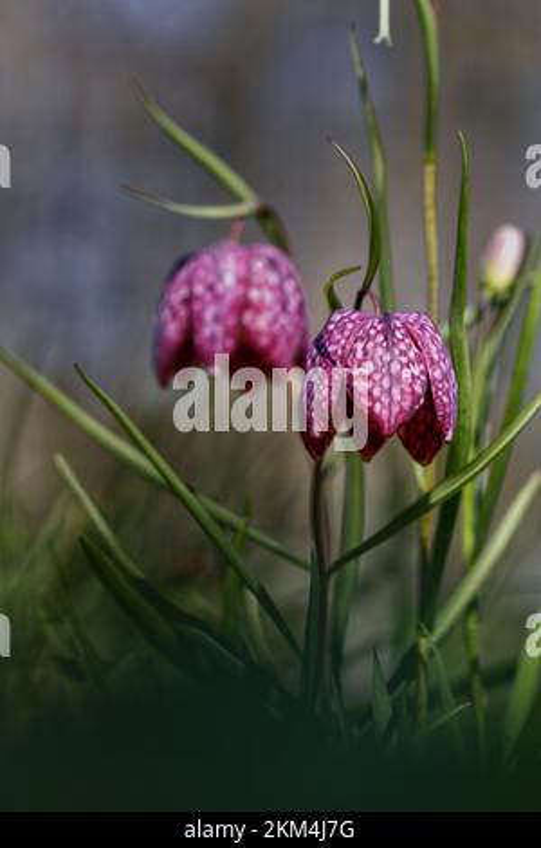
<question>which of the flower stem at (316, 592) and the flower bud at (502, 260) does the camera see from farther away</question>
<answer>flower bud</answer>
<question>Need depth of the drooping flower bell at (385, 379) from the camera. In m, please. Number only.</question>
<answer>0.538</answer>
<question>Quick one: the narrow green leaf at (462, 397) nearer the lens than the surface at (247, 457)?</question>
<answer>yes</answer>
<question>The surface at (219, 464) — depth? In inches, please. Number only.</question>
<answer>30.9</answer>
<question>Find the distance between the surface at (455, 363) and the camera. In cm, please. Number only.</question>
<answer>56.1</answer>
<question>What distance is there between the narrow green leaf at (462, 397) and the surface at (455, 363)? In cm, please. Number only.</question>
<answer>0.9</answer>
